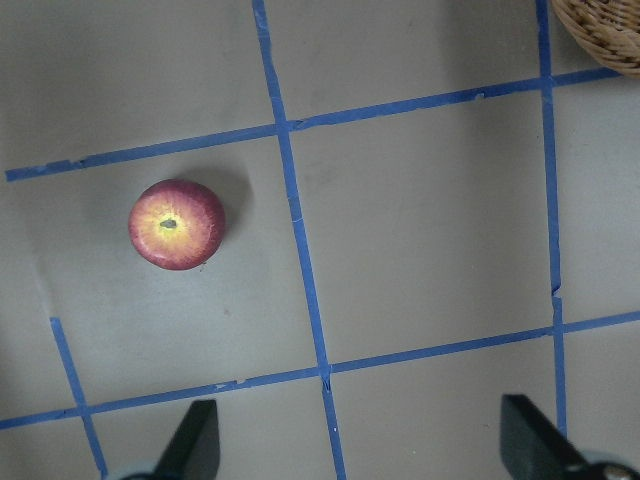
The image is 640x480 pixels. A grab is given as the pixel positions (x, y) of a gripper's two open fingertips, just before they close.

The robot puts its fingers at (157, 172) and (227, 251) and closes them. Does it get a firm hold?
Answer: Yes

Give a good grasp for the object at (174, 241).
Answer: [[147, 179], [216, 261]]

